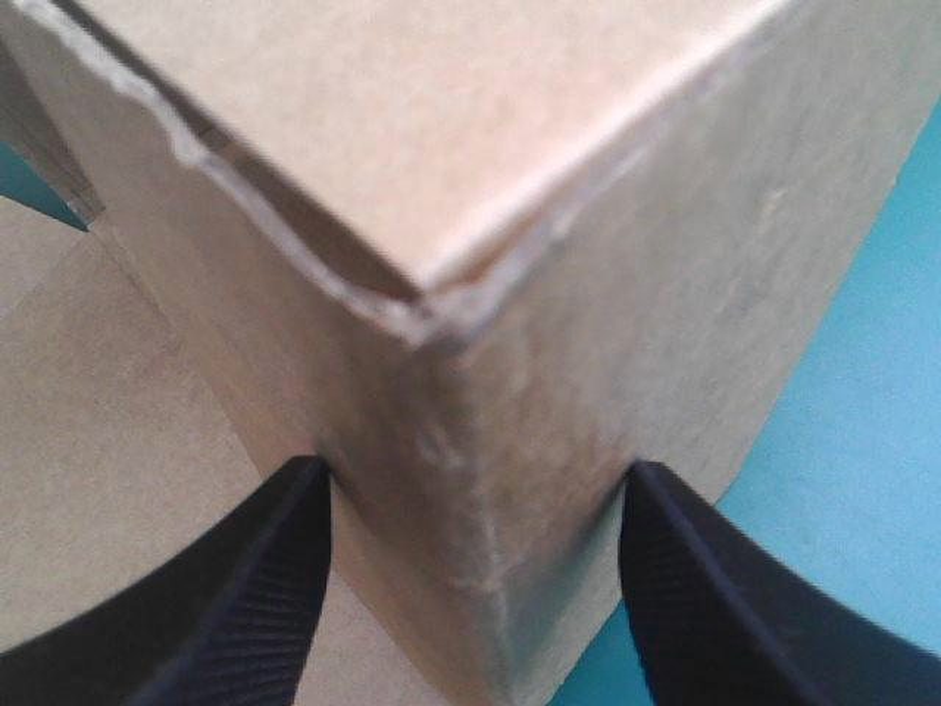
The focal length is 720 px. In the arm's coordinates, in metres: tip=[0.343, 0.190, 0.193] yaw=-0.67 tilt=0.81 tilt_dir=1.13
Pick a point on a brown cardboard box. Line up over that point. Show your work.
Brown cardboard box: pixel (491, 250)
Going straight down, the gripper lands at: (477, 509)
Offset right in the picture ≈ 0.017 m
Offset up in the picture ≈ 0.009 m
Picture right, in the arm's axes = (cos(yaw), sin(yaw)) = (cos(-0.67), sin(-0.67)) = (0.784, -0.621)
Picture up, in the arm's axes = (-sin(yaw), cos(yaw)) = (0.621, 0.784)
Move = offset right × picture right + offset up × picture up = 0.017 × (0.784, -0.621) + 0.009 × (0.621, 0.784) = (0.019, -0.004) m
Target = tip + move = (0.343, 0.190) + (0.019, -0.004) = (0.362, 0.186) m
Length of the move = √(0.019² + (-0.004)²) = 0.019 m
Lined up before moving (within 0.02 m)? 0.019 < 0.02, so yes
